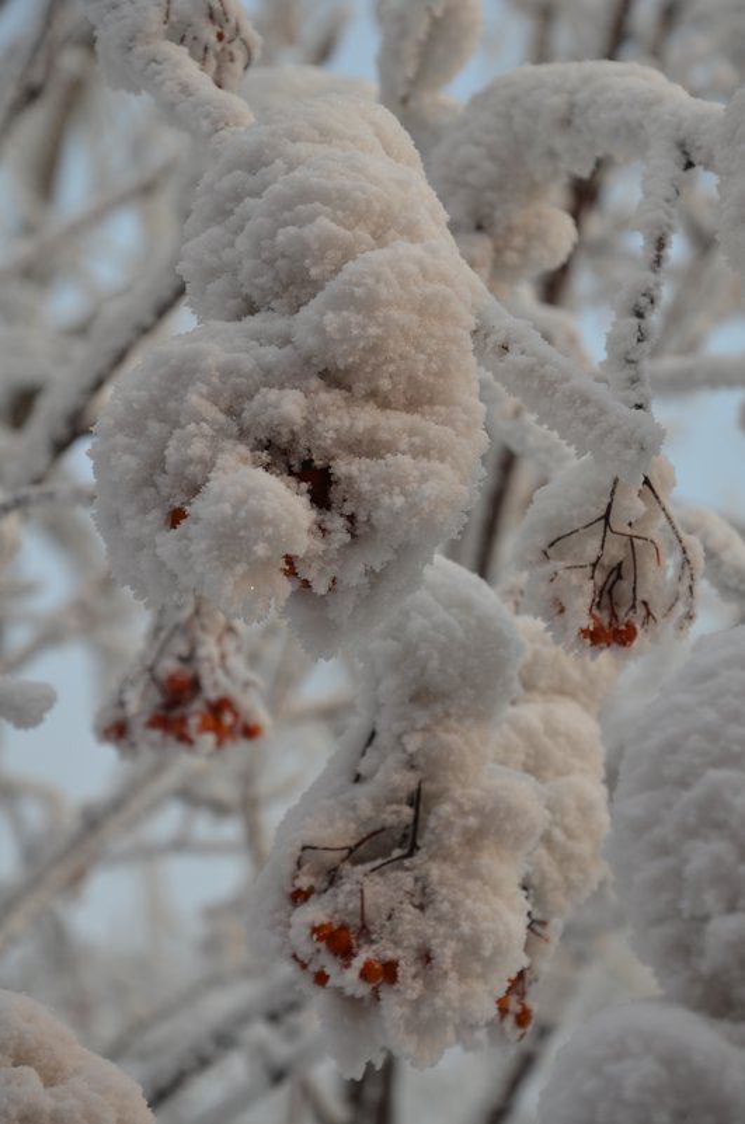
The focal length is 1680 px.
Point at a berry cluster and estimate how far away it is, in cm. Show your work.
Pixel: (187, 691)
Endpoints: (101, 737), (239, 661)
Size in the image = √((239 - 101)² + (737 - 661)²) = 158 px
Real size ≈ 7.5 cm
Distance from the camera = focal length · real size / size in the image = 1680 · 7.5 / 158 = 79.7 cm
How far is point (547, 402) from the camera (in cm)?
51.2
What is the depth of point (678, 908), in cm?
50.1
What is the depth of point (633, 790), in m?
0.519
